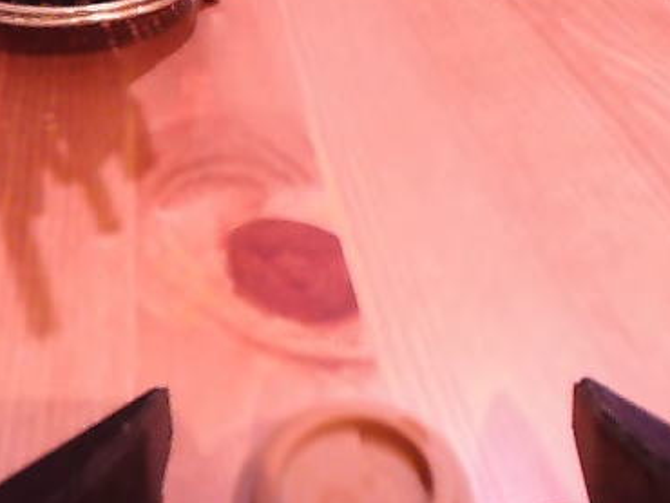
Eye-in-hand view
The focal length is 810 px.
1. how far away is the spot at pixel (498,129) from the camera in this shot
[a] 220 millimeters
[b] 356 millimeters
[a]
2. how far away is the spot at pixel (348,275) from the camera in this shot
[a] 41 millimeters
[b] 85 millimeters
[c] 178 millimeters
[c]
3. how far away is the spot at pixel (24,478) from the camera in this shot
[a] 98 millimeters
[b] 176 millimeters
[a]
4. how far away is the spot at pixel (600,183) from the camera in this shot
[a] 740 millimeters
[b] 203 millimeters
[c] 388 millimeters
[b]
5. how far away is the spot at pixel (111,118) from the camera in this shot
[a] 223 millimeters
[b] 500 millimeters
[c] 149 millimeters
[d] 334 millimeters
[a]
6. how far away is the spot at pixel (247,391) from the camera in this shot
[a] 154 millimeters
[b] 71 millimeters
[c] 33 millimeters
[a]
